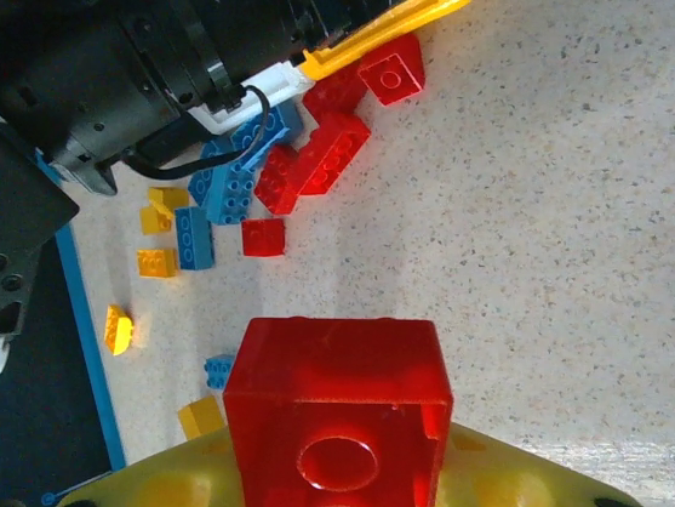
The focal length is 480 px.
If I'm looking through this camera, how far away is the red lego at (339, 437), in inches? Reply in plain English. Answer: Seen from the camera, the red lego at (339, 437) lies at a depth of 2.9 in.
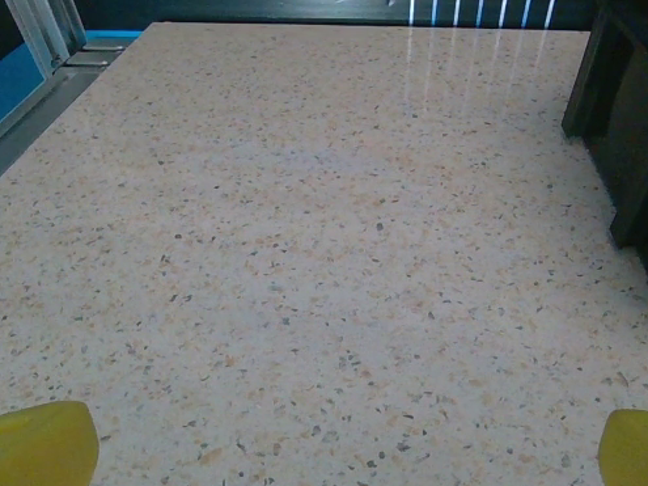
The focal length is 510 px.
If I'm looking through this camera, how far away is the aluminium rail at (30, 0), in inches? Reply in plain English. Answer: Seen from the camera, the aluminium rail at (30, 0) lies at a depth of 17.2 in.
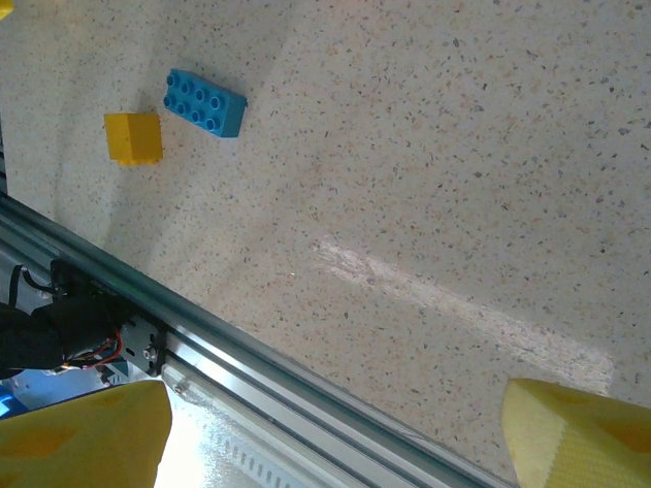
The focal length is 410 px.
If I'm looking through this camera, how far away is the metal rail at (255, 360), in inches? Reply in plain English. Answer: Seen from the camera, the metal rail at (255, 360) lies at a depth of 14.8 in.
